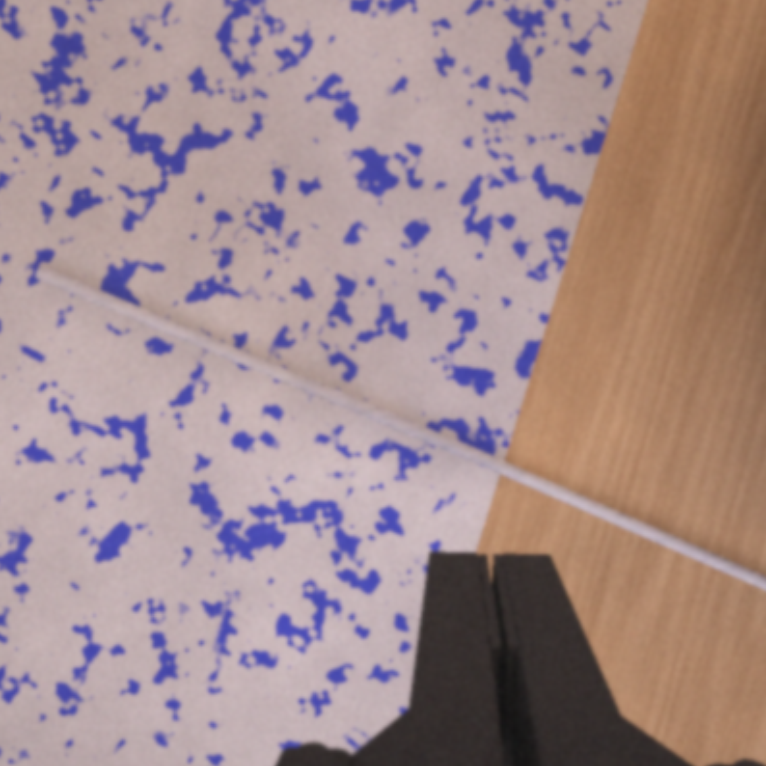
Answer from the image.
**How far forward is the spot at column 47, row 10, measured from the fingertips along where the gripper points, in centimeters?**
~5cm

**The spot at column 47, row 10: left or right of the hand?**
left

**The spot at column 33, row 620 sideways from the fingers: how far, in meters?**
0.10m left

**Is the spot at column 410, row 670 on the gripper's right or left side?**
left

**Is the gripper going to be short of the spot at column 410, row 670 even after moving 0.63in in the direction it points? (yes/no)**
yes

